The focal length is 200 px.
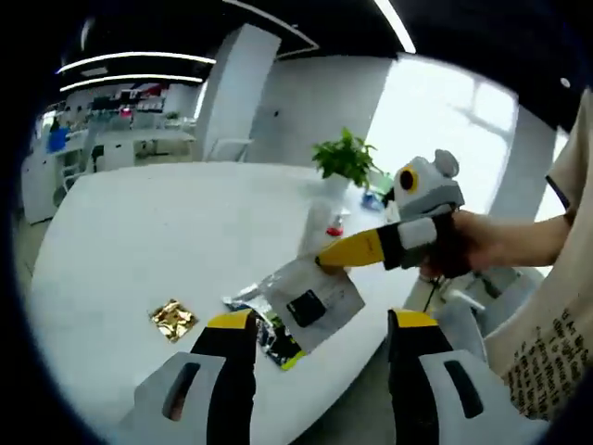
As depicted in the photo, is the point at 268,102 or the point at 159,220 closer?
the point at 159,220

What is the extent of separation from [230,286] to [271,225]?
0.28 meters

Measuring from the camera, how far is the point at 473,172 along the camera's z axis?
5.224ft

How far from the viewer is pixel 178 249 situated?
351 millimetres

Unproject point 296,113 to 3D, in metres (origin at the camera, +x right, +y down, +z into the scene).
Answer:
(-0.285, -1.748, 2.638)

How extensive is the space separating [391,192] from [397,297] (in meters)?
0.96

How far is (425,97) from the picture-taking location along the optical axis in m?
1.70

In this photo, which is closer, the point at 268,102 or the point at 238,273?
the point at 238,273

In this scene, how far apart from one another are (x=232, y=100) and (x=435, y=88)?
259.9 centimetres

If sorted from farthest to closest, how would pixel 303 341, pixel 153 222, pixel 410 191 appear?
pixel 153 222, pixel 410 191, pixel 303 341

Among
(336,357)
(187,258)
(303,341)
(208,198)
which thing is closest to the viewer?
(303,341)

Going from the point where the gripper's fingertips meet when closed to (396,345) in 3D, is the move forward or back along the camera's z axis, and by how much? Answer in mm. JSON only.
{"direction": "back", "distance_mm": 50}

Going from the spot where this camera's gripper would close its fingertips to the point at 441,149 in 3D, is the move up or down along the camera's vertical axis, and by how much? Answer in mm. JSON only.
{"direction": "up", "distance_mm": 140}

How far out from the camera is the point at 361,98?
2.13 m

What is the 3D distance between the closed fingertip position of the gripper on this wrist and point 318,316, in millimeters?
15

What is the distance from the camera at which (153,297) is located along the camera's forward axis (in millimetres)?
230

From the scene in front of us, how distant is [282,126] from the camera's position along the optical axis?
2807 mm

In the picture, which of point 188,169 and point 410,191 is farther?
point 188,169

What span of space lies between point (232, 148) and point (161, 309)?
1.21 meters

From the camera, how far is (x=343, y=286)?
0.15 m

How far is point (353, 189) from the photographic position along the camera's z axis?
1.44 meters

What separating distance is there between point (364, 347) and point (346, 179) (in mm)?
846

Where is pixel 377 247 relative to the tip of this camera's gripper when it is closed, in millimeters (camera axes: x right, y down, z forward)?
(49, -36, 19)

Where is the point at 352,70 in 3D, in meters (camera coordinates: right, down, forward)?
(0.520, -2.207, 2.076)

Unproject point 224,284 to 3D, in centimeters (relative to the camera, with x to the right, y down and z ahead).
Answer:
(-16.9, 10.5, 32.8)

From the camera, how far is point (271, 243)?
1.638ft

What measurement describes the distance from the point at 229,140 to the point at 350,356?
1.27 meters
